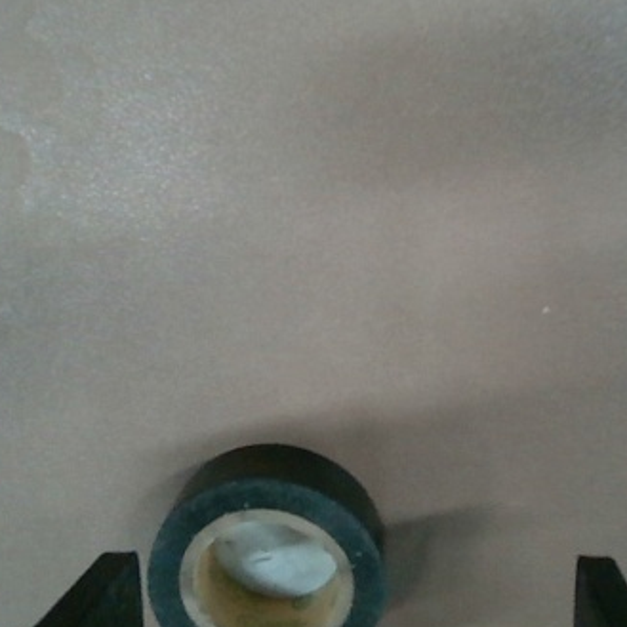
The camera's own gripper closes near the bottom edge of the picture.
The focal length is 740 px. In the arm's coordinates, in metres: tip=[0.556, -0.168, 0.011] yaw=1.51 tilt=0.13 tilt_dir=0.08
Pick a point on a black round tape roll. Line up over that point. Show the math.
Black round tape roll: at (265, 565)
Spot straight below the gripper: (358, 599)
Offset right in the picture ≈ -0.024 m
Offset up in the picture ≈ 0.000 m
Picture right, in the arm's axes = (cos(yaw), sin(yaw)) = (cos(1.51), sin(1.51)) = (0.061, 0.998)
Picture up, in the arm's axes = (-sin(yaw), cos(yaw)) = (-0.998, 0.061)
Move = offset right · picture right + offset up · picture up = -0.024 · (0.061, 0.998) + 0.000 · (-0.998, 0.061) = (-0.001, -0.024) m
Goal = tip + move = (0.556, -0.168) + (-0.001, -0.024) = (0.555, -0.192) m
Distance to move = √((-0.001)² + (-0.024)²) = 0.024 m
Lined up already (within 0.02 m)? 0.024 ≥ 0.02, so no
